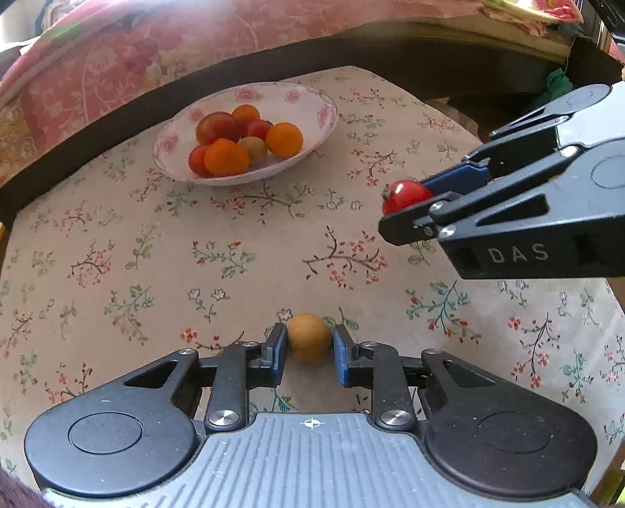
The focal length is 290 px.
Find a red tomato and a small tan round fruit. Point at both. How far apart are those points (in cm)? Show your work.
Red tomato: at (400, 194), depth ~ 15.2 cm
Small tan round fruit: at (309, 334), depth ~ 14.3 cm
Difference across the image ~ 8.8 cm
Depth difference = 15.2 - 14.3 = 0.9 cm
Distance = sqrt(difference across the image**2 + depth difference**2) = sqrt(8.8**2 + 0.9**2) = 8.8 cm
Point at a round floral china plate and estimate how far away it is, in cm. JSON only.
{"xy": [304, 106], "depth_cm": 28.6}
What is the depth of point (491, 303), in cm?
17.7
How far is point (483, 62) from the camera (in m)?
0.51
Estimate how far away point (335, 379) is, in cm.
15.8
